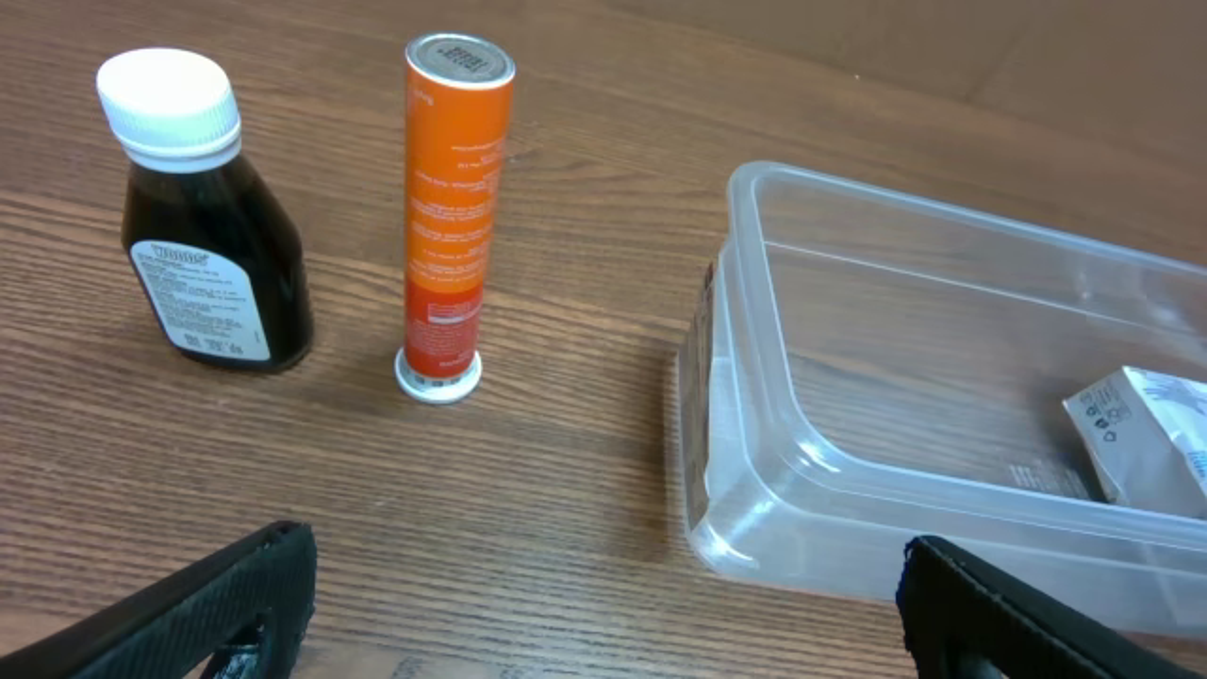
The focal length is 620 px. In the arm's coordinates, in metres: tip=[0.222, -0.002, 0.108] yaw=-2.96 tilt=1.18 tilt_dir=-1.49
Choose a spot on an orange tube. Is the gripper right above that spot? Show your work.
Orange tube: at (459, 68)
Where the gripper would land: below the picture
Gap right in the picture ≈ -0.041 m
Gap up in the picture ≈ 0.112 m
Picture right, in the arm's axes = (cos(yaw), sin(yaw)) = (cos(-2.96), sin(-2.96)) = (-0.984, -0.181)
Picture up, in the arm's axes = (-sin(yaw), cos(yaw)) = (0.181, -0.984)
Move = gap right × picture right + gap up × picture up = -0.041 × (-0.984, -0.181) + 0.112 × (0.181, -0.984) = (0.061, -0.103) m
New position = tip + move = (0.222, -0.002) + (0.061, -0.103) = (0.283, -0.105) m
Length of the move = √(0.061² + (-0.103)²) = 0.120 m
Lined up (within 0.02 m)? 0.120 ≥ 0.02, so no
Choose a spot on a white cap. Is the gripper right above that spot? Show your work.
White cap: at (161, 85)
Where the gripper would land: below the picture
Gap right in the picture ≈ -0.117 m
Gap up in the picture ≈ 0.115 m
Picture right, in the arm's axes = (cos(yaw), sin(yaw)) = (cos(-2.96), sin(-2.96)) = (-0.984, -0.181)
Picture up, in the arm's axes = (-sin(yaw), cos(yaw)) = (0.181, -0.984)
Move = gap right × picture right + gap up × picture up = -0.117 × (-0.984, -0.181) + 0.115 × (0.181, -0.984) = (0.136, -0.092) m
New position = tip + move = (0.222, -0.002) + (0.136, -0.092) = (0.358, -0.094) m
Length of the move = √(0.136² + (-0.092)²) = 0.164 m
Lined up (within 0.02 m)? 0.164 ≥ 0.02, so no
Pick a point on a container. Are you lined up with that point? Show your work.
Container: at (911, 317)
Where the gripper would land: below the picture
Gap right in the picture ≈ 0.164 m
Gap up in the picture ≈ 0.157 m
Picture right, in the arm's axes = (cos(yaw), sin(yaw)) = (cos(-2.96), sin(-2.96)) = (-0.984, -0.181)
Picture up, in the arm's axes = (-sin(yaw), cos(yaw)) = (0.181, -0.984)
Move = gap right × picture right + gap up × picture up = 0.164 × (-0.984, -0.181) + 0.157 × (0.181, -0.984) = (-0.133, -0.184) m
New position = tip + move = (0.222, -0.002) + (-0.133, -0.184) = (0.089, -0.186) m
Length of the move = √((-0.133)² + (-0.184)²) = 0.227 m
Lined up (within 0.02 m)? 0.227 ≥ 0.02, so no
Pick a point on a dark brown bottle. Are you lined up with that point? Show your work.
Dark brown bottle: at (212, 244)
Where the gripper would land: below the picture
Gap right in the picture ≈ -0.109 m
Gap up in the picture ≈ 0.103 m
Picture right, in the arm's axes = (cos(yaw), sin(yaw)) = (cos(-2.96), sin(-2.96)) = (-0.984, -0.181)
Picture up, in the arm's axes = (-sin(yaw), cos(yaw)) = (0.181, -0.984)
Move = gap right × picture right + gap up × picture up = -0.109 × (-0.984, -0.181) + 0.103 × (0.181, -0.984) = (0.126, -0.082) m
New position = tip + move = (0.222, -0.002) + (0.126, -0.082) = (0.348, -0.084) m
Length of the move = √(0.126² + (-0.082)²) = 0.150 m
Lined up (within 0.02 m)? 0.150 ≥ 0.02, so no
